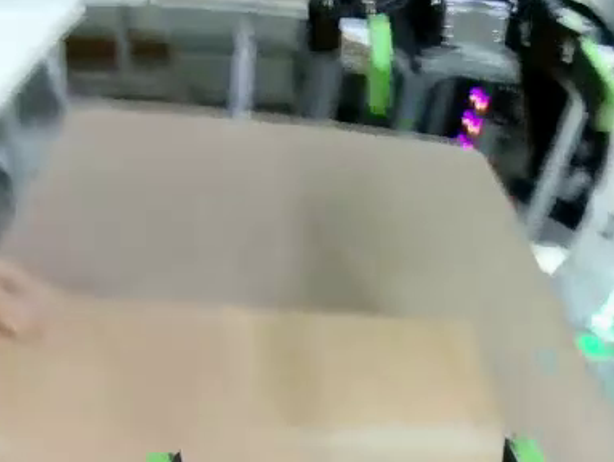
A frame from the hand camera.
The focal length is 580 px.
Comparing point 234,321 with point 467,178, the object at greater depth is point 467,178.
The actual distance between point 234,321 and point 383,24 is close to 21.1 centimeters.
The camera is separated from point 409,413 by 33.1 centimeters.
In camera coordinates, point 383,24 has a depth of 22.8 centimeters.
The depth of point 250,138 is 74.7 centimeters.
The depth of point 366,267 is 57.9 centimeters.
